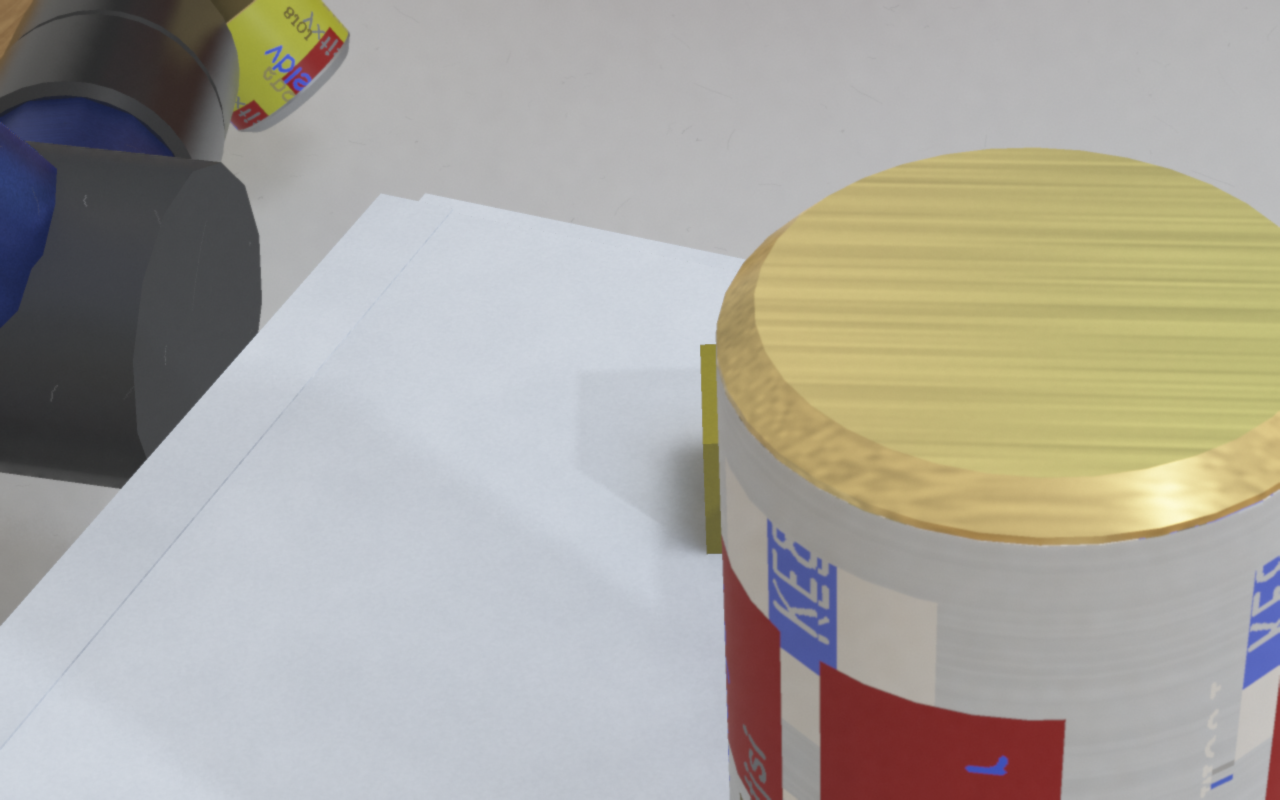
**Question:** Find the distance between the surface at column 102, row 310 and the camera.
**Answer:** 27.8 inches

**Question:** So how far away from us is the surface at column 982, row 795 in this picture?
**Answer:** 12.0 inches

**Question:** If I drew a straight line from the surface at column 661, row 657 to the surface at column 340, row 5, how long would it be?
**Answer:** 32.6 inches

